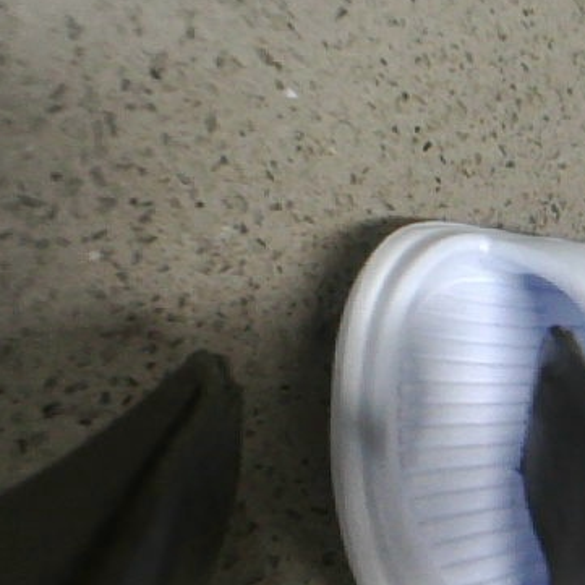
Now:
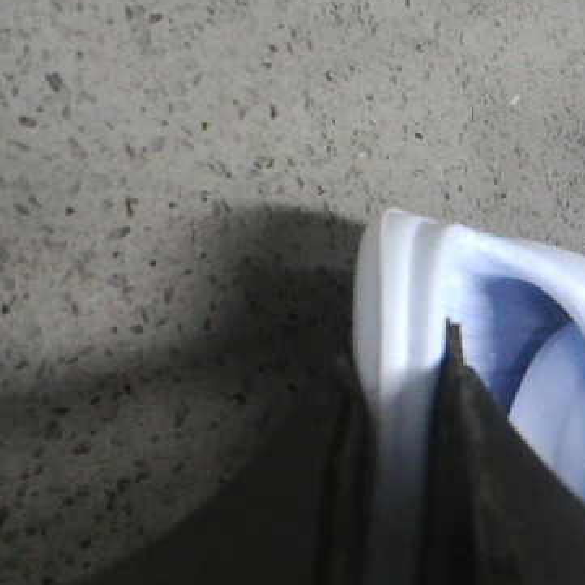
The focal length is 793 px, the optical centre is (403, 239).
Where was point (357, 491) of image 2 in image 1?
on the gripper
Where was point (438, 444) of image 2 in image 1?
on the gripper
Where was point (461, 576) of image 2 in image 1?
on the gripper
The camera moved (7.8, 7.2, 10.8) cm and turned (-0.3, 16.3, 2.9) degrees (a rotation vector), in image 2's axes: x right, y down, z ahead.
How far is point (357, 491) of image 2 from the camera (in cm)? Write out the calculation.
Same point in image 1: it moves with the camera, so can't triangulate
Depth by eye ≈ 10.3 cm
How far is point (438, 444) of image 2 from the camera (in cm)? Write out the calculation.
Same point in image 1: it moves with the camera, so can't triangulate
Depth by eye ≈ 10.9 cm
